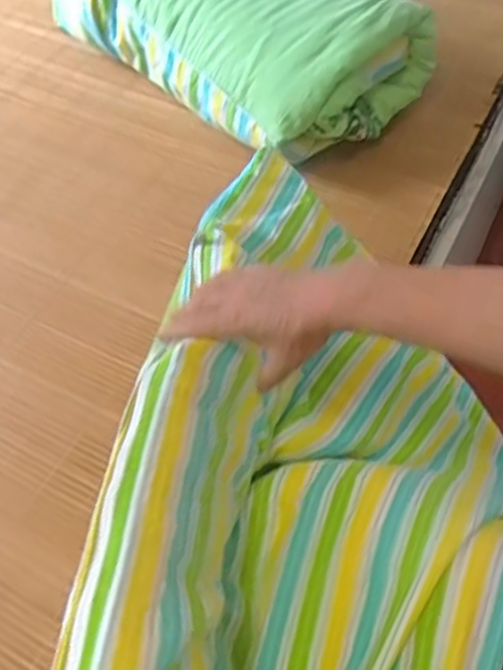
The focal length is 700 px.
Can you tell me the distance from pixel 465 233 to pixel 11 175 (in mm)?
884

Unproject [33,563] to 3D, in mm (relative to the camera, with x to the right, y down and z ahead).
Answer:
(-196, 204, 683)

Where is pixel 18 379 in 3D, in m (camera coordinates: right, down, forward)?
(-0.252, 0.046, 0.796)

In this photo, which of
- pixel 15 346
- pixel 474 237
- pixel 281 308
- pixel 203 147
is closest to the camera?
pixel 281 308

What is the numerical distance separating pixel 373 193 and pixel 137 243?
30.5cm

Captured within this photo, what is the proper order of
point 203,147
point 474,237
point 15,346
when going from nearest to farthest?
point 15,346, point 203,147, point 474,237

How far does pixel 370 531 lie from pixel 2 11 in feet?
3.584

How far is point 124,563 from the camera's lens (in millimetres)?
413

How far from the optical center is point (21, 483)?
0.727 metres

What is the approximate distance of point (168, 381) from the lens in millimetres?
514

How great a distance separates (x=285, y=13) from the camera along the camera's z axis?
82.2 cm

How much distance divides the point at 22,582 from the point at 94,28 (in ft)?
2.457

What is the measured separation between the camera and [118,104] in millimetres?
1046

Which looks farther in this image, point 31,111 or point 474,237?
point 474,237

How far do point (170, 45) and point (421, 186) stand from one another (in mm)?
388

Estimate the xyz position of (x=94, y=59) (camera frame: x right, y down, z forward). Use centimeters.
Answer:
(-24.9, -43.6, 109.1)

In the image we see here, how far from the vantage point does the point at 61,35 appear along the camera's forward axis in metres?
1.123

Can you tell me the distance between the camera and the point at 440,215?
87.5 centimetres

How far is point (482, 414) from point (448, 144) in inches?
14.37

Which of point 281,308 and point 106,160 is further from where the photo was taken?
point 106,160

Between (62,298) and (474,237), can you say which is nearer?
(62,298)

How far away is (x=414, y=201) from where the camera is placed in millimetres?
871

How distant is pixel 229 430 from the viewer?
547 mm
